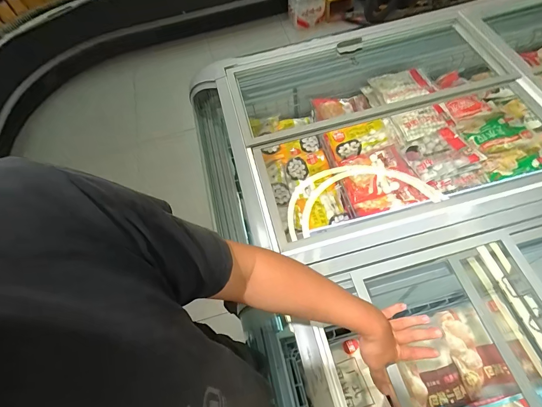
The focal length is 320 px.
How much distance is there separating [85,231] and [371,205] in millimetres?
980

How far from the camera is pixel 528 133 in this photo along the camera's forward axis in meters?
1.10

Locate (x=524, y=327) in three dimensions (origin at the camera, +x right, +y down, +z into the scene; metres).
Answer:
(0.828, 0.402, 1.048)

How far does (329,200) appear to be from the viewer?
1137 millimetres

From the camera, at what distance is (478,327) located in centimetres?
92.2

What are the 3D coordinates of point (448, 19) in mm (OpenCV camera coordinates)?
(606, -628, 1094)

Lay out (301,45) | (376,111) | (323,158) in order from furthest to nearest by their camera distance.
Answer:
(323,158), (301,45), (376,111)

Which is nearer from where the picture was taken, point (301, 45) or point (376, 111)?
point (376, 111)

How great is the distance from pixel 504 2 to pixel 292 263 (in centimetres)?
129.6

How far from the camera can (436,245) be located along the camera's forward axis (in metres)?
0.66

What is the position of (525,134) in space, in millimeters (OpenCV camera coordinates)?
(876, -237, 1104)

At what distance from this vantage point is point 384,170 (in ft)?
3.64

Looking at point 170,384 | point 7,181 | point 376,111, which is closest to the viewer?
point 7,181

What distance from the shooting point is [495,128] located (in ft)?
3.75

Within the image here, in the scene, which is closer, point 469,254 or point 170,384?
point 170,384

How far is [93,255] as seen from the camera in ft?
0.72

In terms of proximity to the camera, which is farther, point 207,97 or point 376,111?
point 207,97

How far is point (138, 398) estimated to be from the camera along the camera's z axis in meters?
0.22

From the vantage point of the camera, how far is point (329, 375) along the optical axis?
57.3 cm

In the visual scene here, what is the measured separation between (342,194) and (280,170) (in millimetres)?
269

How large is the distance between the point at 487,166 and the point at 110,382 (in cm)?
118.3

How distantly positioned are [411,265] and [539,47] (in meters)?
1.41

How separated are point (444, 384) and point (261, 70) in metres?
1.11
